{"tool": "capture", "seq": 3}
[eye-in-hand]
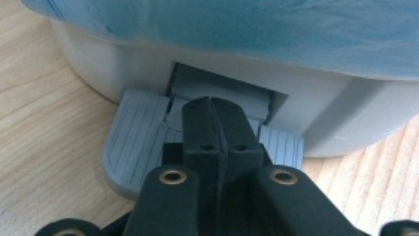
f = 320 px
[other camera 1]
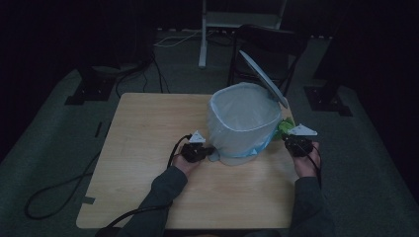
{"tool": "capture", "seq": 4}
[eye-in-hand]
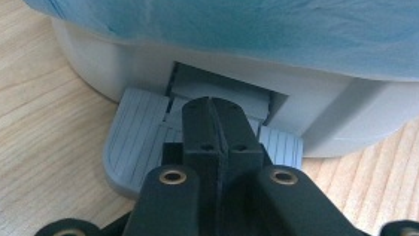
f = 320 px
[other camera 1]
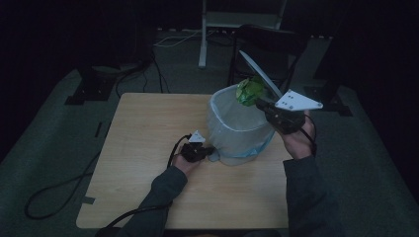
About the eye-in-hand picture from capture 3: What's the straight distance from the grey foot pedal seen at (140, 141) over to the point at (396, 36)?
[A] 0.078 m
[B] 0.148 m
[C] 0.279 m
[A]
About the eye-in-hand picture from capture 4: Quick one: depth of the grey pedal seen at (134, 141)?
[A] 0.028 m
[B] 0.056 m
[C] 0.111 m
[C]
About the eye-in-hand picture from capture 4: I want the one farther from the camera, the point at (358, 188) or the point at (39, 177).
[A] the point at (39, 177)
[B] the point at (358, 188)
[B]
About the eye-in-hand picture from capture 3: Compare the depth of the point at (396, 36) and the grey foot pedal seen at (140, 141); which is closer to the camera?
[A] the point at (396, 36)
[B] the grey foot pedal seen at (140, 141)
[A]
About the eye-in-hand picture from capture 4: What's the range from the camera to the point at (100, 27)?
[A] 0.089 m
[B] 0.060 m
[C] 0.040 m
[A]
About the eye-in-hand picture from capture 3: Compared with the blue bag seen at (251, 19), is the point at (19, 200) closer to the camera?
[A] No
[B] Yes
[A]
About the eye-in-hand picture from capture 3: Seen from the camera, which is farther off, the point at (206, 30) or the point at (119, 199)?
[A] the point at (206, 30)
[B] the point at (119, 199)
[B]
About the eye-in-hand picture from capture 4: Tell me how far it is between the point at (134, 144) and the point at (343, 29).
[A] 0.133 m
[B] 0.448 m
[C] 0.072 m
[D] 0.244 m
[C]
